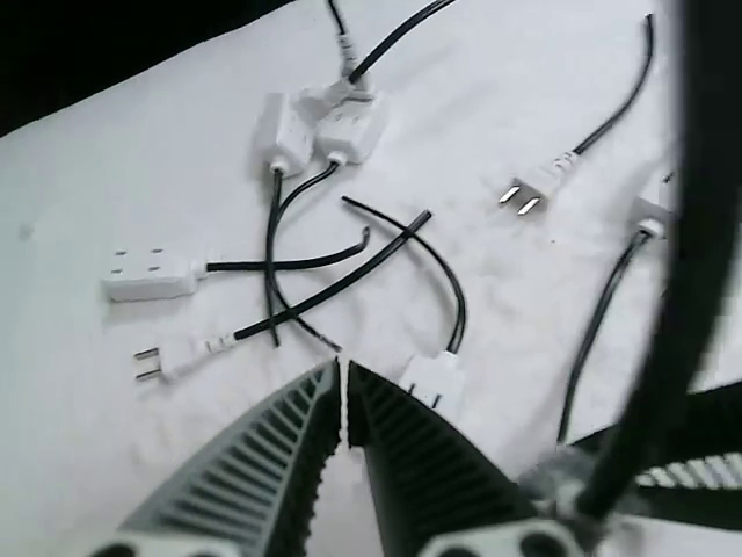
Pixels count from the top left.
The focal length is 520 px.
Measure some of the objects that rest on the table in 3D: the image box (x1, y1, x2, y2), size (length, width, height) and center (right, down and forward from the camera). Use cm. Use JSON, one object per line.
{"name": "black cable", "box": [264, 169, 283, 347], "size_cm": [10.2, 0.8, 1.5], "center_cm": [-5.5, -1.5, 29.5]}

